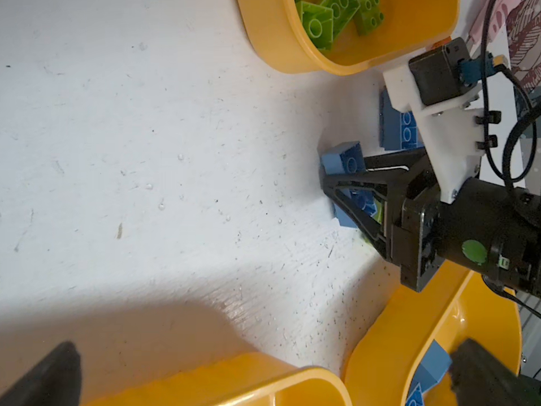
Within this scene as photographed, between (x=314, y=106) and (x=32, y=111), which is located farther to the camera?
(x=314, y=106)

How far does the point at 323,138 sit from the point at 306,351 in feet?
0.548

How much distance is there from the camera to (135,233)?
23.6 centimetres

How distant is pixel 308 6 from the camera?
10.32 inches

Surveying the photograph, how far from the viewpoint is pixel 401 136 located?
37.5 centimetres

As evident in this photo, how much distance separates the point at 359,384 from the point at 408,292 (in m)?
0.101

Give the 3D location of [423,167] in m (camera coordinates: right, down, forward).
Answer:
(0.107, -0.025, 0.269)

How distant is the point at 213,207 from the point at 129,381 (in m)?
0.107

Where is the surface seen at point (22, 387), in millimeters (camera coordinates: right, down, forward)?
(-49, 34, 82)

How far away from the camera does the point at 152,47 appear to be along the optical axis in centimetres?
23.2

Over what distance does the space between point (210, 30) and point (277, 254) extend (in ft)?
0.544

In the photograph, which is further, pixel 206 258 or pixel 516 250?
pixel 206 258

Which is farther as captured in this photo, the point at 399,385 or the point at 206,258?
the point at 399,385

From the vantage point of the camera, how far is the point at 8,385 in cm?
20.2

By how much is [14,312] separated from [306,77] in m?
0.250

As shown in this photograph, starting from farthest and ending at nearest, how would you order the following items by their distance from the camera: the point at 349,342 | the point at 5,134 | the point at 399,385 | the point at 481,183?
the point at 349,342, the point at 399,385, the point at 481,183, the point at 5,134

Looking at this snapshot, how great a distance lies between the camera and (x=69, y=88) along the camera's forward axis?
8.02 inches

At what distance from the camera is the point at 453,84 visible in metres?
0.228

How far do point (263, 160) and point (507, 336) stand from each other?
377mm

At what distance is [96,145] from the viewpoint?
21.6cm

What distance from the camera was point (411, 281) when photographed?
268mm

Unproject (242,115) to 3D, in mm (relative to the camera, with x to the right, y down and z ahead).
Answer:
(-21, -62, 279)

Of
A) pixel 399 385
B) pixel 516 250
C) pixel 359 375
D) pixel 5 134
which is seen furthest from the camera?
pixel 359 375
